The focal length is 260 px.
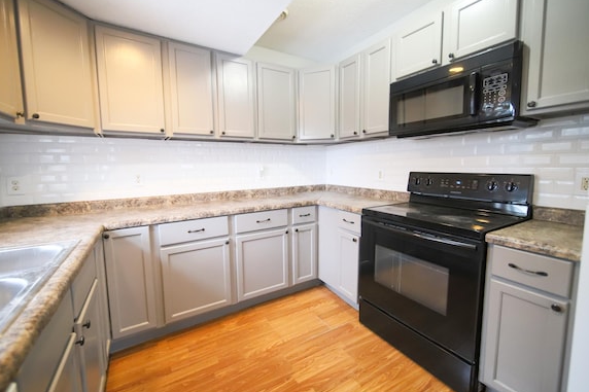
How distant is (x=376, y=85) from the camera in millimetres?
2191

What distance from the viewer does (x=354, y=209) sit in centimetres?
210

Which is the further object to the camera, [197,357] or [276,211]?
[276,211]

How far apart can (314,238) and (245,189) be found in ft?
2.85

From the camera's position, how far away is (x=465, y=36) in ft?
5.23

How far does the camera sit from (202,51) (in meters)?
2.11

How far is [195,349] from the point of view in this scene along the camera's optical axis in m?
1.84

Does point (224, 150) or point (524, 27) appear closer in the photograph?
point (524, 27)

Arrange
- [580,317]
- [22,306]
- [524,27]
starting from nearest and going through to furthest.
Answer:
[22,306] < [580,317] < [524,27]

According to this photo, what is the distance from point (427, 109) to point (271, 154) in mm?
1602

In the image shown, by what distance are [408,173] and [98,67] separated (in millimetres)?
2550

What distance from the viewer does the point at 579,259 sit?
107 centimetres

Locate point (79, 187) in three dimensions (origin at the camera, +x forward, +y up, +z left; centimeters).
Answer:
(195, 7, 166)

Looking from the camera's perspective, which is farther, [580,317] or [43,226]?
[43,226]

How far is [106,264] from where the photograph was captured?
1.65 m

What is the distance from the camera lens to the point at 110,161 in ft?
6.74

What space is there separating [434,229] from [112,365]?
87.0 inches

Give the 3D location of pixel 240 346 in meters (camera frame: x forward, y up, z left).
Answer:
(1.86, -1.07, 0.39)

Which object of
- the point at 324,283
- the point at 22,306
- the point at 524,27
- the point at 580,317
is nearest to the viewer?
the point at 22,306

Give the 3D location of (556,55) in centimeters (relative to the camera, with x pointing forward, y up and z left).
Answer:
(129, 70, -129)

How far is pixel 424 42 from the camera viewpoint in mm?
1804

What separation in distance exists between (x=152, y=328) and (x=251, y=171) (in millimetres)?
1605

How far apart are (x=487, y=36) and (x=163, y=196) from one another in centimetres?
257
